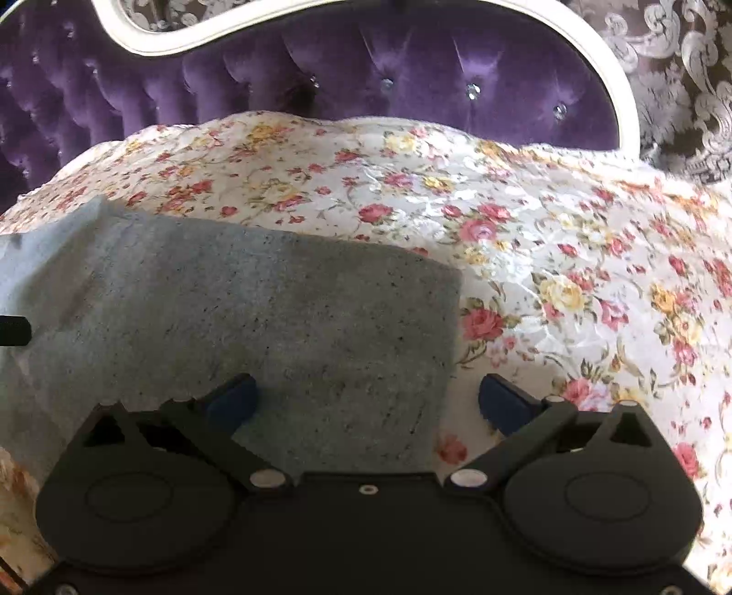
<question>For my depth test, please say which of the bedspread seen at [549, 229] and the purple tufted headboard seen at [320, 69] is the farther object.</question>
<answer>purple tufted headboard</answer>
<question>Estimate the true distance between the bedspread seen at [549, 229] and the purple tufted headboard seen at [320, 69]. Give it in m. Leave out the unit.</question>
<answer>0.314</answer>
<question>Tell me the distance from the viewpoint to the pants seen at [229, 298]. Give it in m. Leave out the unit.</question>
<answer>0.169</answer>
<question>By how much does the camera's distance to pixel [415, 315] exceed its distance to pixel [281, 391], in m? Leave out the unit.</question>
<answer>0.025</answer>
